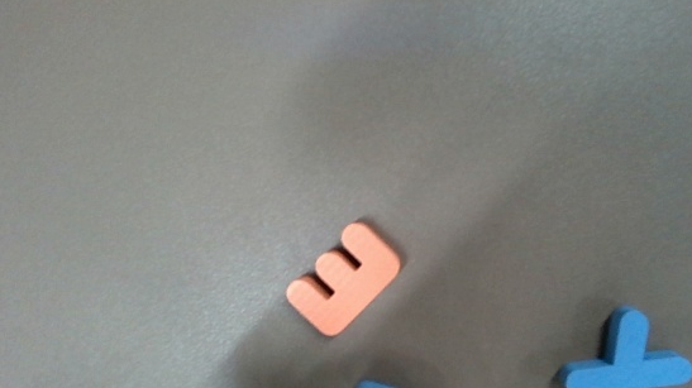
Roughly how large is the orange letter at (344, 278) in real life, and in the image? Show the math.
True span ≈ 3.2 cm
Opposite edges: (305, 317), (382, 241)
Span in pixels = √((382 - 305)² + (317 - 241)²) = 108 px
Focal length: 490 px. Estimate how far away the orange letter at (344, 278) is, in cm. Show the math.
Distance = focal length × true span / span in pixels = 490 × 3.2 / 108 = 14.5 cm
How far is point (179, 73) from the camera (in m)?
0.14
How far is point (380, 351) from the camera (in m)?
0.15
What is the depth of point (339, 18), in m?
0.14
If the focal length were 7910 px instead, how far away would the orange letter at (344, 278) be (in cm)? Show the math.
Distance = focal length × true span / span in pixels = 7910 × 3.2 / 108 = 234.4 cm
